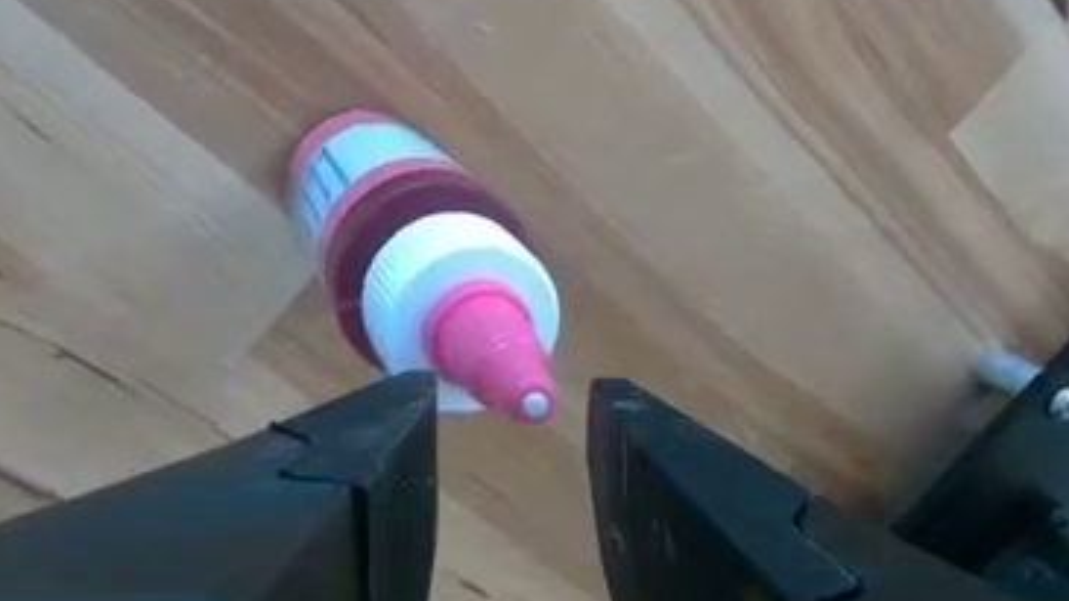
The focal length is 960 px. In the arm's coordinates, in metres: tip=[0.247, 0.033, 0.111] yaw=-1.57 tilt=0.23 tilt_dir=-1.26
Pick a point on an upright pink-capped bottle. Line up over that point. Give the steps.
Upright pink-capped bottle: pixel (417, 265)
Spot straight below the gripper: (502, 375)
Gap right in the picture ~ -0.007 m
Gap up in the picture ~ 0.008 m
Picture right, in the arm's axes = (cos(yaw), sin(yaw)) = (cos(-1.57), sin(-1.57)) = (0.001, -1.000)
Picture up, in the arm's axes = (-sin(yaw), cos(yaw)) = (1.000, 0.001)
Move = gap right * picture right + gap up * picture up = -0.007 * (0.001, -1.000) + 0.008 * (1.000, 0.001) = (0.008, 0.007) m
New position = tip + move = (0.247, 0.033) + (0.008, 0.007) = (0.255, 0.040) m
Length of the move = sqrt(0.008**2 + 0.007**2) = 0.011 m
Lined up before moving (within 0.02 m)? 0.011 < 0.02, so yes
